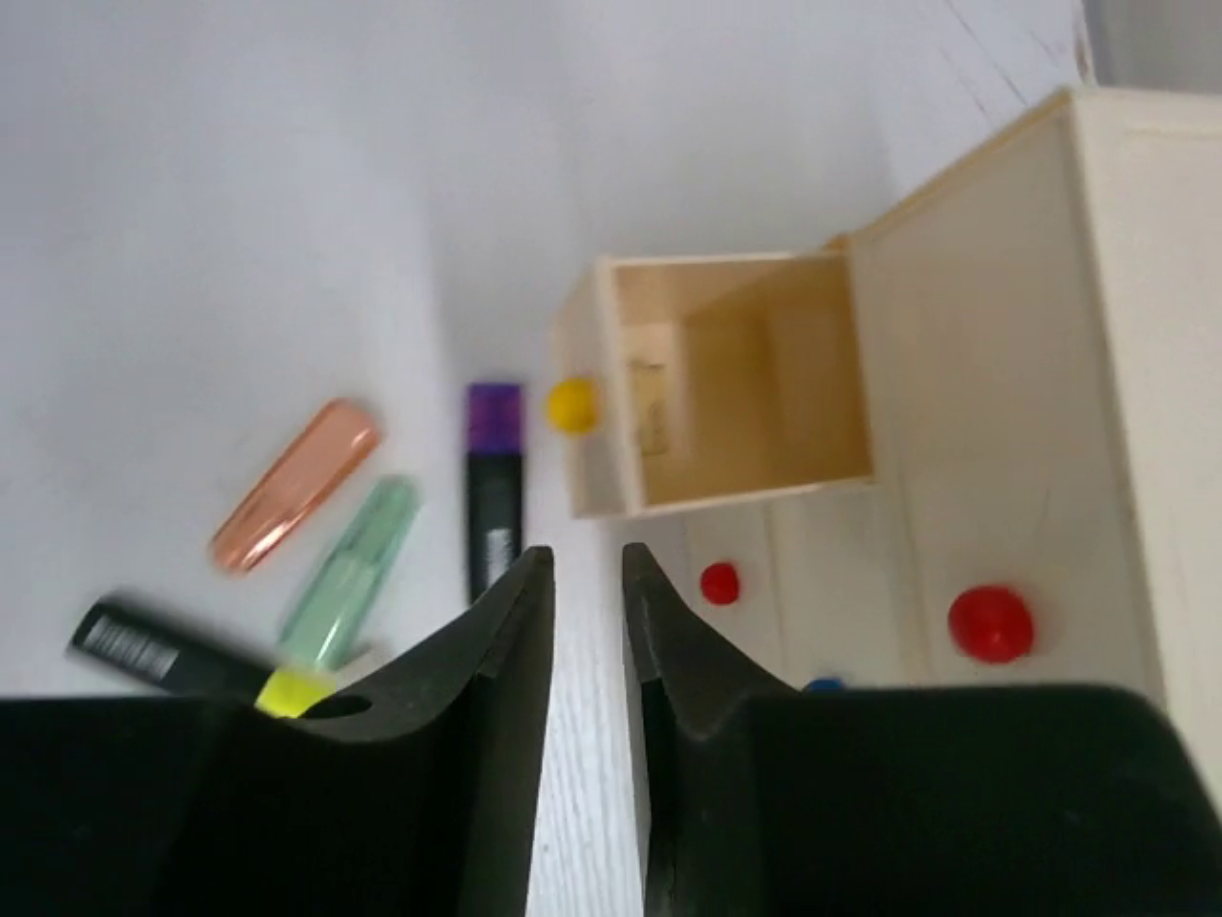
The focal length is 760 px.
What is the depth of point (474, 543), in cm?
33.5
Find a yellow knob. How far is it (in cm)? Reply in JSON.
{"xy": [569, 402], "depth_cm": 23.9}
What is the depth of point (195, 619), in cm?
30.9
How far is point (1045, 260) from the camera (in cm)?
16.2
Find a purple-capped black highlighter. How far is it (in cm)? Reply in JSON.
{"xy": [493, 402], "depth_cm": 33.9}
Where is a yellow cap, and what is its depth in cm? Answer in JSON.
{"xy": [291, 692], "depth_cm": 30.6}
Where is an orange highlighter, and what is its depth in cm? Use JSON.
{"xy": [340, 434], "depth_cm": 32.1}
